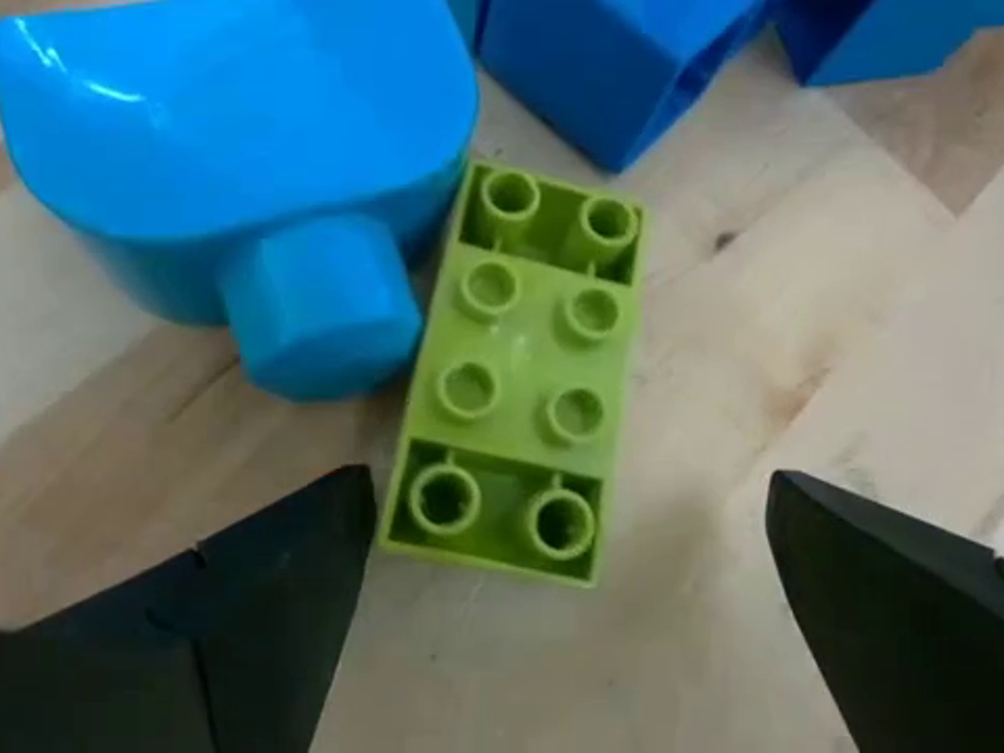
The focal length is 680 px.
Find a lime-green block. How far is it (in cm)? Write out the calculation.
Location: (519, 377)
Endpoints: (486, 564), (562, 183)
Size in pixels = √((562 - 486)² + (564 - 183)²) = 389 px
Real size ≈ 6.1 cm
Depth = focal length × real size / size in pixels = 680 × 6.1 / 389 = 10.7 cm
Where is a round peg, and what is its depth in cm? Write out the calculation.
Location: (237, 178)
Endpoints: (40, 200), (450, 200)
Size in pixels = 450 - 40 = 410 px
Real size ≈ 5.4 cm
Depth = focal length × real size / size in pixels = 680 × 5.4 / 410 = 9.0 cm
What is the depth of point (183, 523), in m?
0.106
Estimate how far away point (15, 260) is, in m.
0.112
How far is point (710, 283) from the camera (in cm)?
13.5
